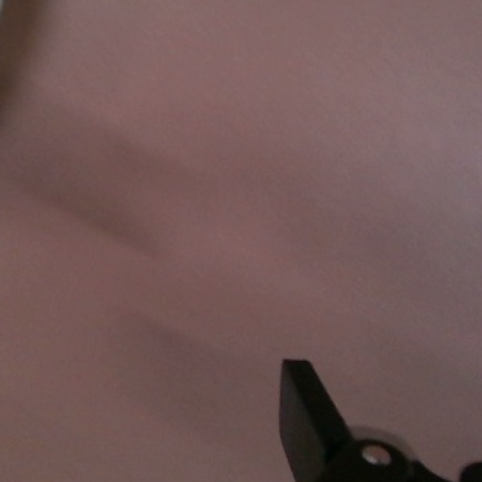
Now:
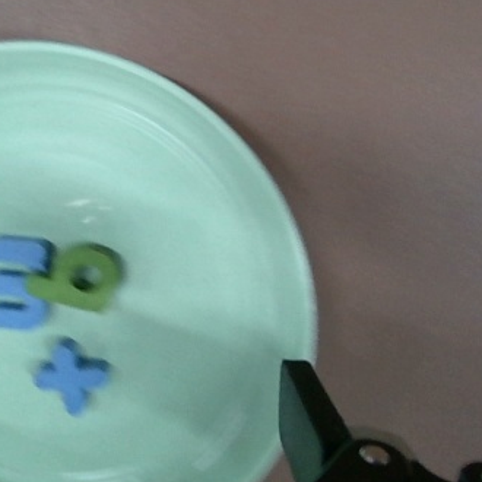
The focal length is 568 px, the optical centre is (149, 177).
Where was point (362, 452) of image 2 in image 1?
on the gripper
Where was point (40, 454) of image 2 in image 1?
out of view
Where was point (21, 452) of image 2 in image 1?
out of view
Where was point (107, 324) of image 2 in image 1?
out of view
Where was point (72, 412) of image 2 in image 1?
out of view
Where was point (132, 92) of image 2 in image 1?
out of view
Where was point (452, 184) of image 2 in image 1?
out of view
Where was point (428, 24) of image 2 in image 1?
out of view
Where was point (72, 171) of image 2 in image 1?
out of view
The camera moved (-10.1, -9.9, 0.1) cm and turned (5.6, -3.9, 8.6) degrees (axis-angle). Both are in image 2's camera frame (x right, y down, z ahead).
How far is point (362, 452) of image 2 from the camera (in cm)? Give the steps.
Same point in image 1: it moves with the camera, so can't triangulate
Depth by eye ≈ 10.5 cm
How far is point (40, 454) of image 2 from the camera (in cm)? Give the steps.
Same point in image 1: out of view, so can't triangulate
Depth by eye ≈ 23.7 cm
